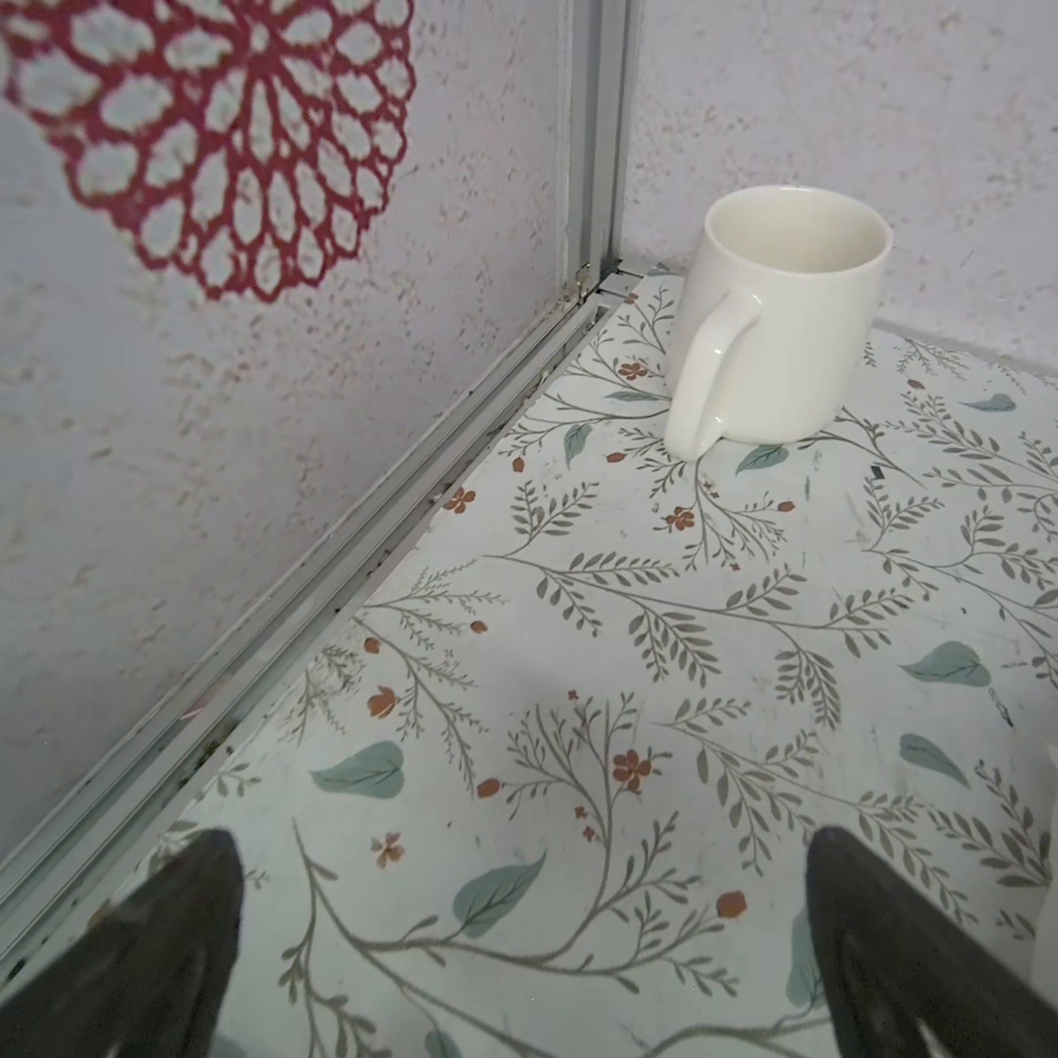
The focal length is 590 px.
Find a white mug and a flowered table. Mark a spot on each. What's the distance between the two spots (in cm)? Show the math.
White mug: at (778, 321), depth ~ 24.8 cm
Flowered table: at (650, 643), depth ~ 23.9 cm
Difference in the image plane ~ 13.7 cm
Depth difference = 24.8 - 23.9 = 0.9 cm
Distance = sqrt(difference in the image plane**2 + depth difference**2) = sqrt(13.7**2 + 0.9**2) = 13.7 cm
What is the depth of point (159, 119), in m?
0.20
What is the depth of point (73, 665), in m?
0.24
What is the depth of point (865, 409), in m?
0.32
